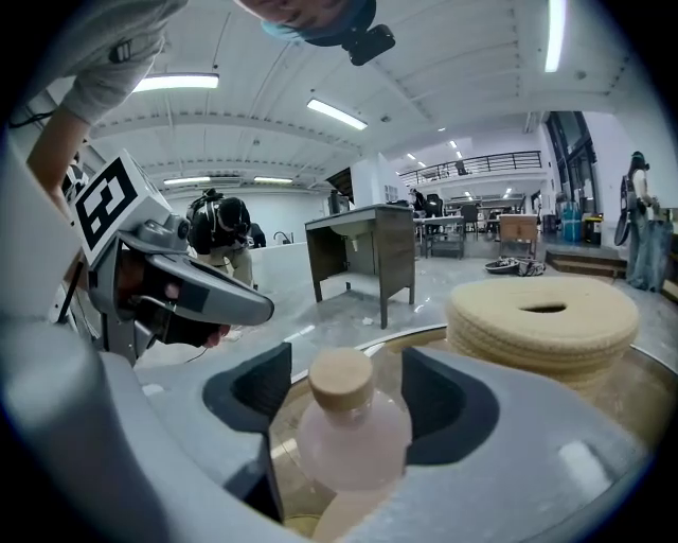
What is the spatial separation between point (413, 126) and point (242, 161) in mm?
4216

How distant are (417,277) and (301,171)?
4629 millimetres

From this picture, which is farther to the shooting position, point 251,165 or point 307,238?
point 251,165

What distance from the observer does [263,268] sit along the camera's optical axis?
186.6cm

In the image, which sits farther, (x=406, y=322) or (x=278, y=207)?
(x=278, y=207)

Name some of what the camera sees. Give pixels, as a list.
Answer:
- container (344, 424)

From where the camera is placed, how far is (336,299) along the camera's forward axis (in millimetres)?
1566

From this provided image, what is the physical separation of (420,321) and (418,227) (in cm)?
287.3

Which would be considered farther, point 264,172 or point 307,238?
point 264,172

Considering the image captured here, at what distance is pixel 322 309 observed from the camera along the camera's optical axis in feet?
4.559

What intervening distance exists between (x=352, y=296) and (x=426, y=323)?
0.791 m

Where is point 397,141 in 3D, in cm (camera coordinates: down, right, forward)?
(-287.2, 124.6, 300.1)

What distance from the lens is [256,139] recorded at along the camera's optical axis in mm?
2632

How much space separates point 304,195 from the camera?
5702mm

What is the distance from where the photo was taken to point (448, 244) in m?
2.896

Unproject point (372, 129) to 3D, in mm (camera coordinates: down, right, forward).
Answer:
(-3009, 637, 2842)

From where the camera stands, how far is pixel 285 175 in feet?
14.663

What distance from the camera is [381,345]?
0.683 ft
